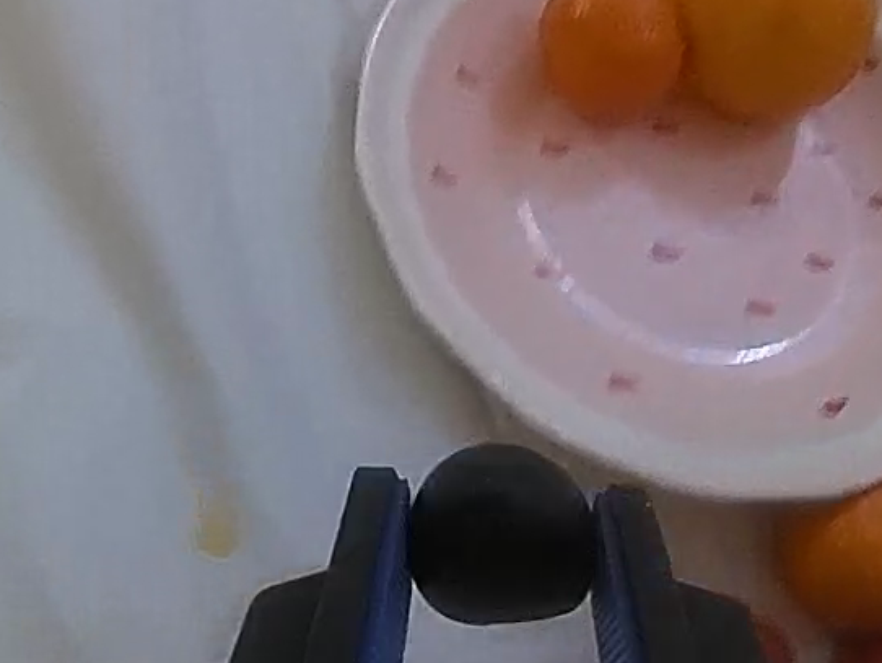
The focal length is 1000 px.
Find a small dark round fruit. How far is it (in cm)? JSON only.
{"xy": [503, 536], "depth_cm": 11.1}
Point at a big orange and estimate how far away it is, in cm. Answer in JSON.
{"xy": [864, 566], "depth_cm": 21.8}
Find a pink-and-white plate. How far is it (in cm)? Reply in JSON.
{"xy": [720, 308], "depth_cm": 27.2}
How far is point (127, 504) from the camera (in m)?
0.208
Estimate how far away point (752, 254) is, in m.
0.282
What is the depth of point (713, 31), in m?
0.273
